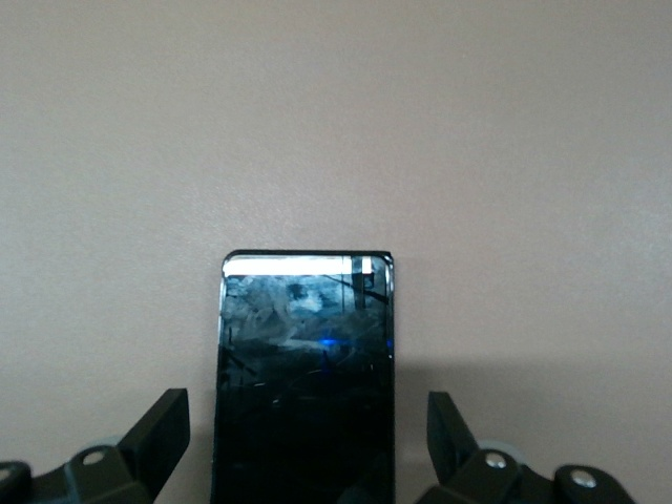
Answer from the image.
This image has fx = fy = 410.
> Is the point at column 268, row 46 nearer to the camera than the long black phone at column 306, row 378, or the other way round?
the long black phone at column 306, row 378
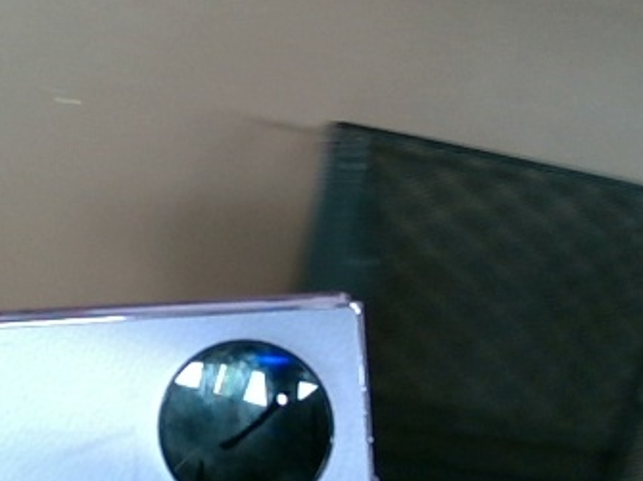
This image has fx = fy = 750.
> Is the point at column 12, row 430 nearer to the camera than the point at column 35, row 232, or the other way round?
the point at column 12, row 430
